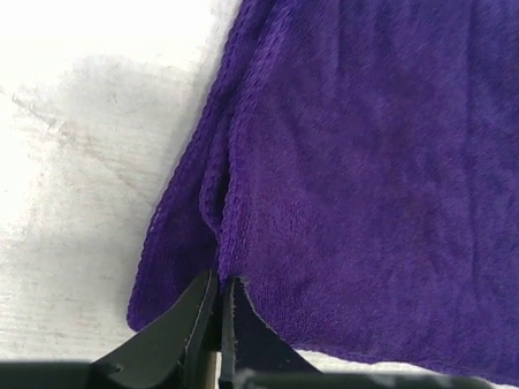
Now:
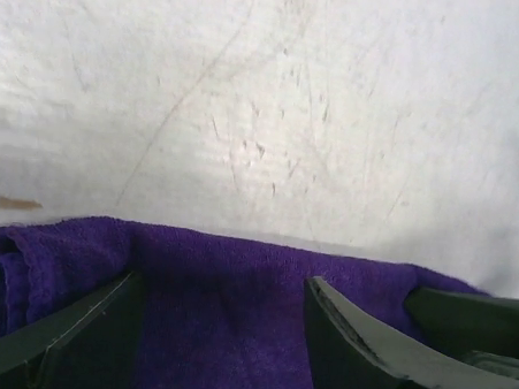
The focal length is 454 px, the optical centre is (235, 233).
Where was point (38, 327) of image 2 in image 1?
on the gripper
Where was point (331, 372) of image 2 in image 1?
on the gripper
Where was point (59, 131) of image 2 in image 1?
out of view
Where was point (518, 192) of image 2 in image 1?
out of view
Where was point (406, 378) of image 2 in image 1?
on the gripper
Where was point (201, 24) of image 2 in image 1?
out of view
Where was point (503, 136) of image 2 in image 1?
out of view
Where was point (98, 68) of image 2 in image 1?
out of view
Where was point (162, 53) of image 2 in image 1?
out of view
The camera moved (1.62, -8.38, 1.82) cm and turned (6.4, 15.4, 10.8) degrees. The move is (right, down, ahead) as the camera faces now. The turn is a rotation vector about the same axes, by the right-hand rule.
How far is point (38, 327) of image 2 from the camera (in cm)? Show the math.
In image 1: it moves with the camera, so can't triangulate
Depth: about 9.6 cm
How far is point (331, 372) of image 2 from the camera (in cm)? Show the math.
In image 1: it moves with the camera, so can't triangulate
Depth: about 10.4 cm
